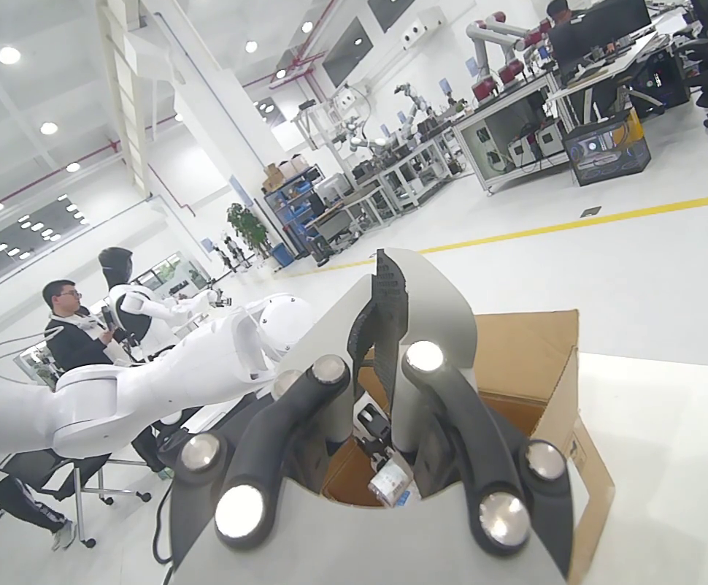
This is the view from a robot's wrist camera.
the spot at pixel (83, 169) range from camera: 6.65 metres.
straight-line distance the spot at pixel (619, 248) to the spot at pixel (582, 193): 1.03 metres.
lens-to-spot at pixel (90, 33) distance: 4.53 metres.
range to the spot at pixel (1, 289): 5.94 metres.
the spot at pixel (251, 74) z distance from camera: 6.76 metres.
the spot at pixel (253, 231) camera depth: 6.17 metres.
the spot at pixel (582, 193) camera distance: 2.63 metres.
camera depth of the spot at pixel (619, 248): 1.83 metres.
